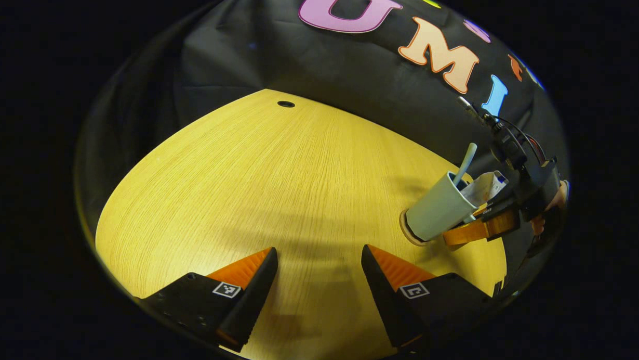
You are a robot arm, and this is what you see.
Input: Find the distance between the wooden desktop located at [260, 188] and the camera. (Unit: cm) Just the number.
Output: 20.7
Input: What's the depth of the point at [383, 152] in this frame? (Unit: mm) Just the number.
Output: 414
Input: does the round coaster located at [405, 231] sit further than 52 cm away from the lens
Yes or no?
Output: No
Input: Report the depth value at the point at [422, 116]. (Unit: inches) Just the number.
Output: 20.0
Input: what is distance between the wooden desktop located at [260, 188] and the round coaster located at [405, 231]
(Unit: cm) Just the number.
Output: 23.0
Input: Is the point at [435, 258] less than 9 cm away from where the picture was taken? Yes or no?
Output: No
